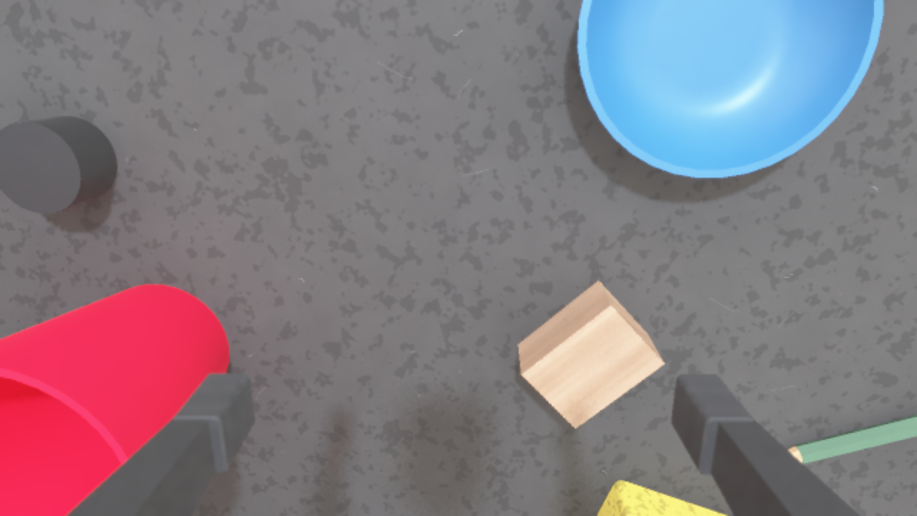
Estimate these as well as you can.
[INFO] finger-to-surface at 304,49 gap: 17.8 cm
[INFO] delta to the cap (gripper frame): 16.3 cm left / 2.8 cm up / 12.8 cm forward
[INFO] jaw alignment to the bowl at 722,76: 10.3 cm right / 6.1 cm up
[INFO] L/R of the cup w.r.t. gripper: left
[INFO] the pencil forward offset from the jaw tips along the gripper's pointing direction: 13.2 cm
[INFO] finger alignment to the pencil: 18.5 cm right / 10.2 cm down
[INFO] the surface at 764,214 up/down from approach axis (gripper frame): 0.5 cm up
